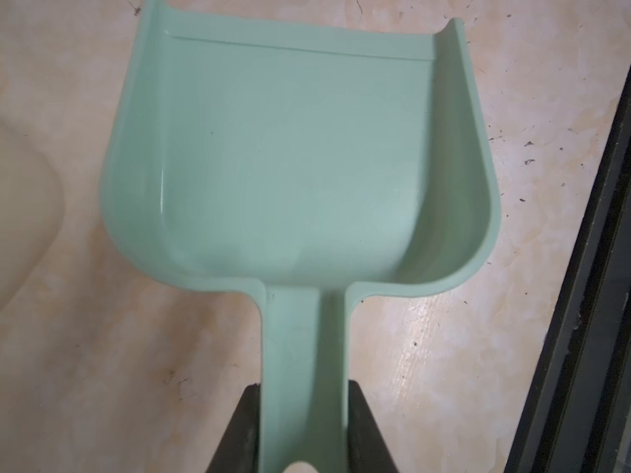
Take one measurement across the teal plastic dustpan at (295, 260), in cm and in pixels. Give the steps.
Actual size ≈ 16.6 cm
Opposite edges: (283, 470), (310, 25)
Apparent size = √((310 - 283)² + (470 - 25)²) = 446 px
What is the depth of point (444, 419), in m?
0.20
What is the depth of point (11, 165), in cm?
19.7
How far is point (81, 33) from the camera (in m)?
0.26
